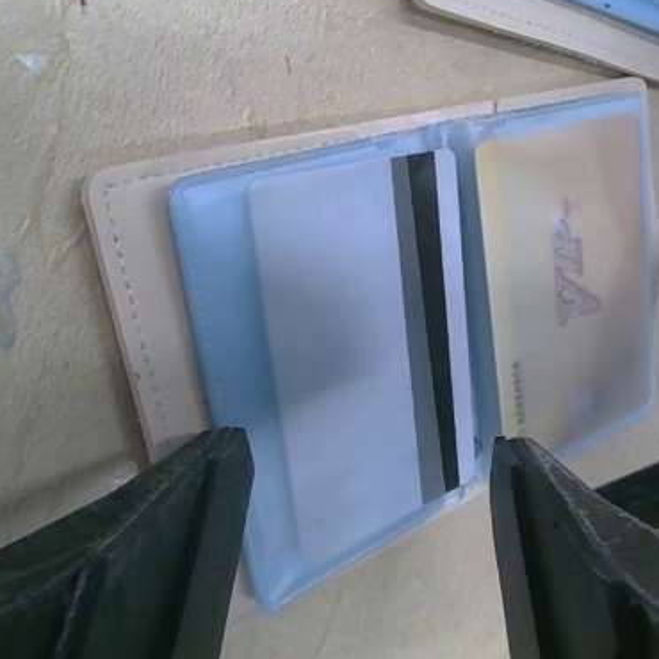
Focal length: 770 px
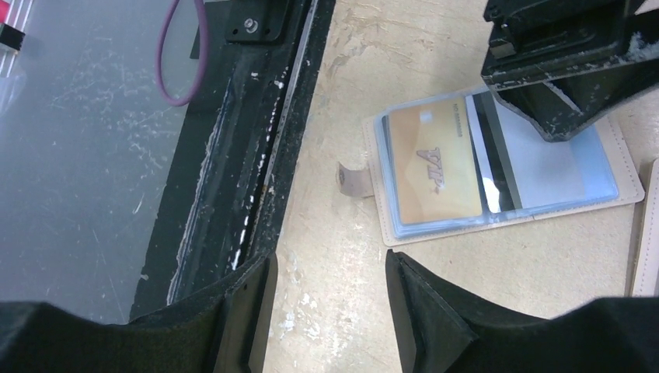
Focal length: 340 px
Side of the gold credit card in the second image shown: right.
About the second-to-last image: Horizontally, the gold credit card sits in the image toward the right.
